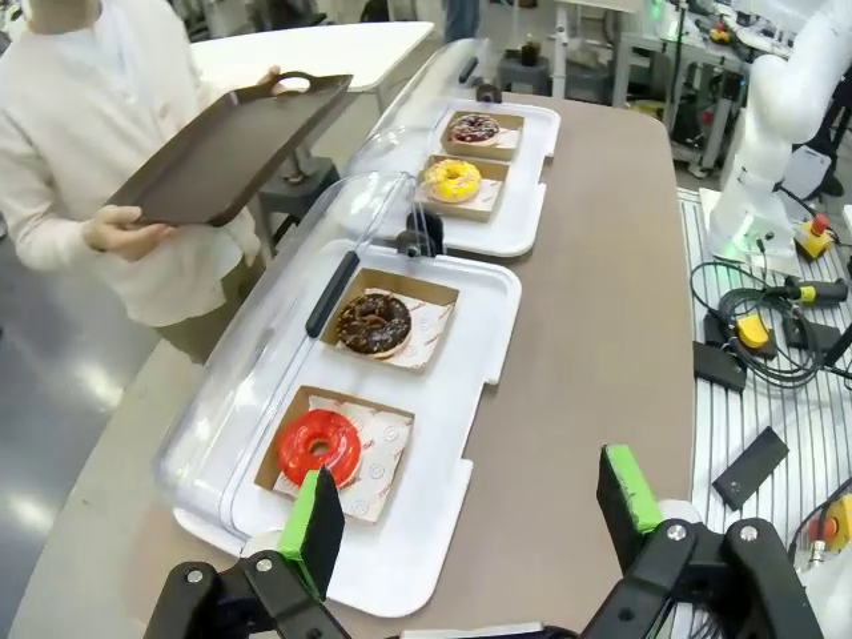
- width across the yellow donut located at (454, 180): 9.1 centimeters
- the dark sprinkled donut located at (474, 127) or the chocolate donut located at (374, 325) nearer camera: the chocolate donut
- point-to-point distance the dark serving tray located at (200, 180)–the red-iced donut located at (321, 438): 36.7 centimeters
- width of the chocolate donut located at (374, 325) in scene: 9.1 centimeters
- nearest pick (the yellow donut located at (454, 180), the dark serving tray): the dark serving tray
